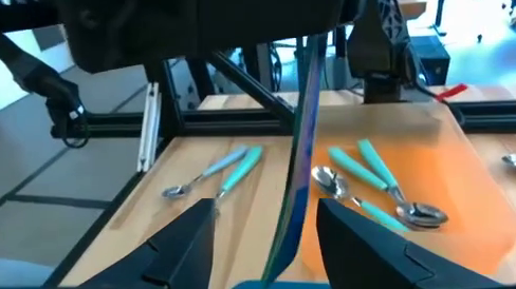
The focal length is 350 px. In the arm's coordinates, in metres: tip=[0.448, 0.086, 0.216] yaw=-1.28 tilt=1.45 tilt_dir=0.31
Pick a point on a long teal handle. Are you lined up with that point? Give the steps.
Long teal handle: at (254, 154)
Spot straight below the gripper: (275, 219)
Offset right in the image: about -0.017 m
Offset up in the image: about 0.377 m
Image right, in the arm's axes = (cos(yaw), sin(yaw)) = (cos(-1.28), sin(-1.28)) = (0.287, -0.958)
Image up, in the arm's axes = (-sin(yaw), cos(yaw)) = (0.958, 0.287)
Move = offset right * image right + offset up * image up = -0.017 * (0.287, -0.958) + 0.377 * (0.958, 0.287) = (0.356, 0.124) m
New position = tip + move = (0.448, 0.086) + (0.356, 0.124) = (0.804, 0.210) m
Distance to move = sqrt(0.356^2 + 0.124^2) = 0.377 m
Lined up (within 0.02 m)? 0.377 >= 0.02, so no
